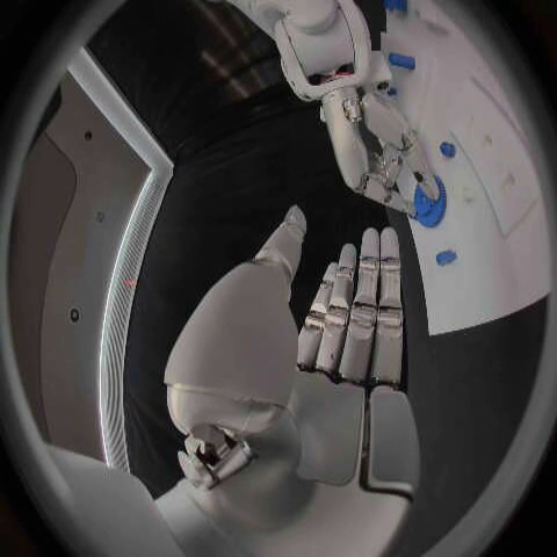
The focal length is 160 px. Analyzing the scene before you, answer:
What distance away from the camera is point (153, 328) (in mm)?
788

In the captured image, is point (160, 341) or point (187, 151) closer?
point (160, 341)

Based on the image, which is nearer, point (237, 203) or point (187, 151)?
point (237, 203)

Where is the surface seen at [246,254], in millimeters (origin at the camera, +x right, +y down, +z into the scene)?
(-172, -99, 782)

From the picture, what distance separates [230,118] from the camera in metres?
1.120

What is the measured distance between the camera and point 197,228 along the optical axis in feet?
3.032

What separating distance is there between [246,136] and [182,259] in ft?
3.176

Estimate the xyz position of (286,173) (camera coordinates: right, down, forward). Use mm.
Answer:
(32, -518, 884)

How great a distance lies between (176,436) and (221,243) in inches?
36.23

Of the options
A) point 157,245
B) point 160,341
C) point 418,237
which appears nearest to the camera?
point 418,237

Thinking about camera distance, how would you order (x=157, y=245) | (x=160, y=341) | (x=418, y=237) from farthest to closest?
(x=157, y=245)
(x=160, y=341)
(x=418, y=237)

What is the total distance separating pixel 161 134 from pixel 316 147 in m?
1.584

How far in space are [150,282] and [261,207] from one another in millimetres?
895

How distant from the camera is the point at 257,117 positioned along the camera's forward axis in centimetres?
113.4

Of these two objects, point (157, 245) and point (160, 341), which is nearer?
point (160, 341)

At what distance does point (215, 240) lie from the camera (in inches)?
33.78

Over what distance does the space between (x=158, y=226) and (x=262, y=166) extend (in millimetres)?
943

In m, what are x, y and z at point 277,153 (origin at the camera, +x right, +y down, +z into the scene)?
(-0.020, -0.692, 0.958)

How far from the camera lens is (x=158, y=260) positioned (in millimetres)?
937

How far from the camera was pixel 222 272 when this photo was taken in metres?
0.780

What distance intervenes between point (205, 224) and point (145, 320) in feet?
2.210

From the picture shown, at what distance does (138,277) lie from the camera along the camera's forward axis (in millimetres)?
942

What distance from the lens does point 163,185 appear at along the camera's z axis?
3.848 feet
